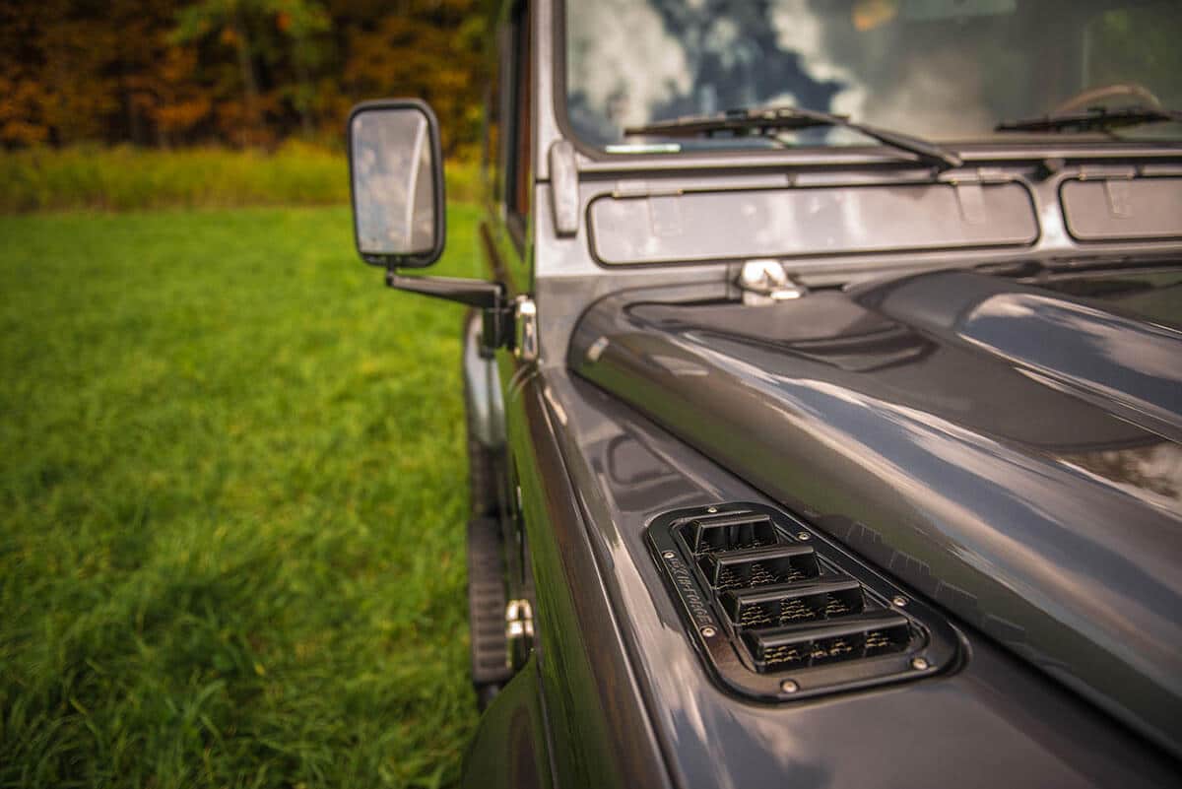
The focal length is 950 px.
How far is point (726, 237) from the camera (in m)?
1.07
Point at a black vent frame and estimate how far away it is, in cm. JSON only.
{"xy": [792, 606], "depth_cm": 64.6}
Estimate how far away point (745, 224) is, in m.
1.07
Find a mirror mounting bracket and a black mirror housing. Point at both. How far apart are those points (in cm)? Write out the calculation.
Mirror mounting bracket: at (468, 296), depth ≈ 110.6 cm
Black mirror housing: at (396, 183), depth ≈ 101.5 cm
Offset in the image plane ≈ 12.9 cm
Depth offset = 110.6 - 101.5 = 9.1 cm
Distance = √(offset in the image plane² + depth offset²) = √(12.9² + 9.1²) = 15.8 cm
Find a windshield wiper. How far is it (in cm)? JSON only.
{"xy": [794, 123], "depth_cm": 107.6}
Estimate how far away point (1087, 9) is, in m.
1.16
